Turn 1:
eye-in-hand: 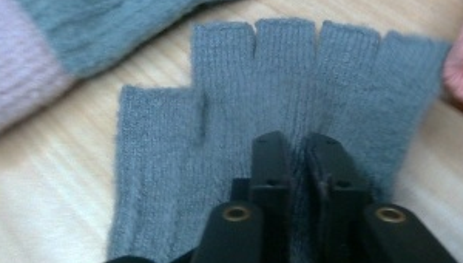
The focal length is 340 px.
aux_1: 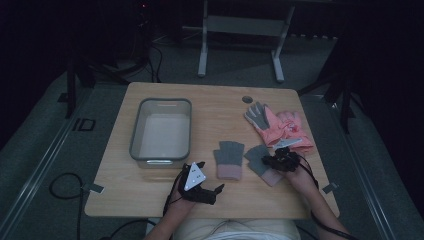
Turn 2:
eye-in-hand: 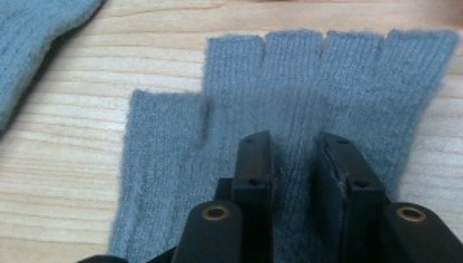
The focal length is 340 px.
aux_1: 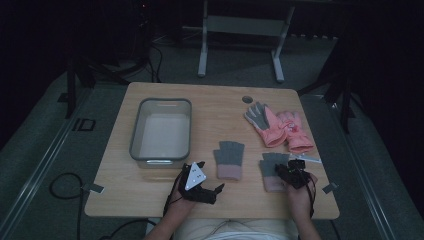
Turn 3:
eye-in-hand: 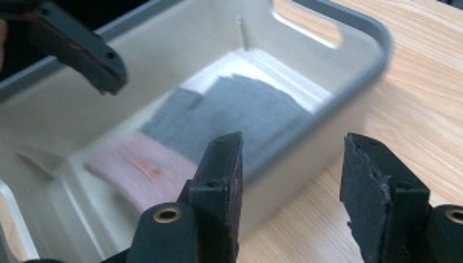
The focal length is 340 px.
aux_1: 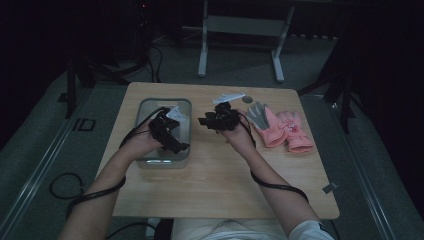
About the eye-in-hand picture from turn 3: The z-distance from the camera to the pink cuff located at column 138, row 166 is 243 mm.
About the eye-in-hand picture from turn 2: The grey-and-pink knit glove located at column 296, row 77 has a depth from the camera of 104 mm.
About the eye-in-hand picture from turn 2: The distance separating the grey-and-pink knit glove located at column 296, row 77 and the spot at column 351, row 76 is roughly 16 mm.
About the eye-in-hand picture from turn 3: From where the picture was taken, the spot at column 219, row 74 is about 355 mm away.
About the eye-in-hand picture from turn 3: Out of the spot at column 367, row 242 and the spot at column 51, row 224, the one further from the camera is the spot at column 51, row 224.
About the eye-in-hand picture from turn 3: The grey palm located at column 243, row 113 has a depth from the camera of 293 mm.
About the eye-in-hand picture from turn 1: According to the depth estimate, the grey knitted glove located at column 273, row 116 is 98 mm from the camera.
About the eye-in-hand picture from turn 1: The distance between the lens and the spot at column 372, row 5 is 143 mm.
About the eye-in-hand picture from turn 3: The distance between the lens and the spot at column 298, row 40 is 303 mm.
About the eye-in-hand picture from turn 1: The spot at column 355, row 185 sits 71 mm from the camera.
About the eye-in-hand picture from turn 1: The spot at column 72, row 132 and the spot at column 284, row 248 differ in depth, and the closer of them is the spot at column 284, row 248.
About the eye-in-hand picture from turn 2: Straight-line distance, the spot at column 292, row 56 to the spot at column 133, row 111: 57 mm.
